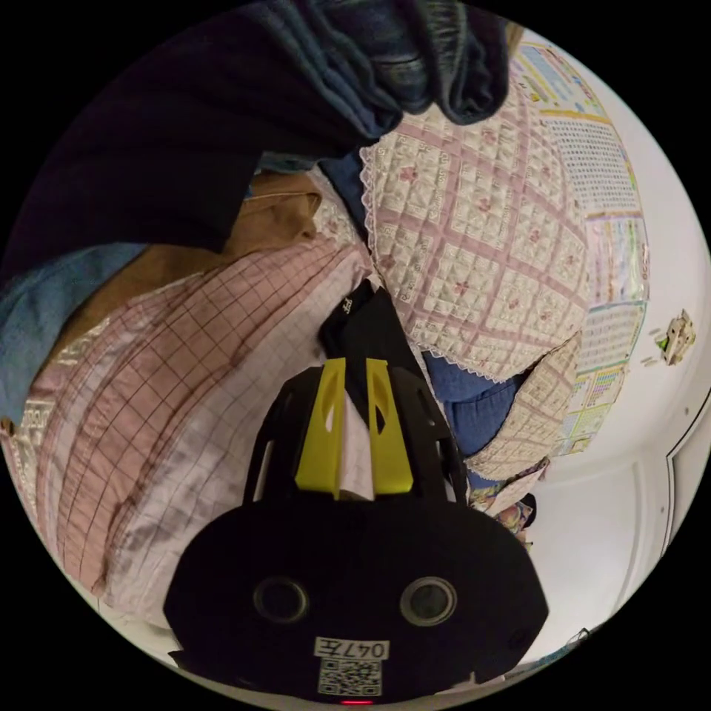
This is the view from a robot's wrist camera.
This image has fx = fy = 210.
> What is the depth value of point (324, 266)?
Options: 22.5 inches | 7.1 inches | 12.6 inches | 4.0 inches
22.5 inches
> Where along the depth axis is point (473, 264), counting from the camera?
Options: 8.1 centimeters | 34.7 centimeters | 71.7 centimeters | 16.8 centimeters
71.7 centimeters
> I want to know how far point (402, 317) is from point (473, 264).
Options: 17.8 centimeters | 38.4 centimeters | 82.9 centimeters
38.4 centimeters
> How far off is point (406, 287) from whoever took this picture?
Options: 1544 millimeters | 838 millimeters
838 millimeters
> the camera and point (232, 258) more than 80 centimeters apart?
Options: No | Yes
No
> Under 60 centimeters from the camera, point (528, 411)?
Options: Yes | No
No
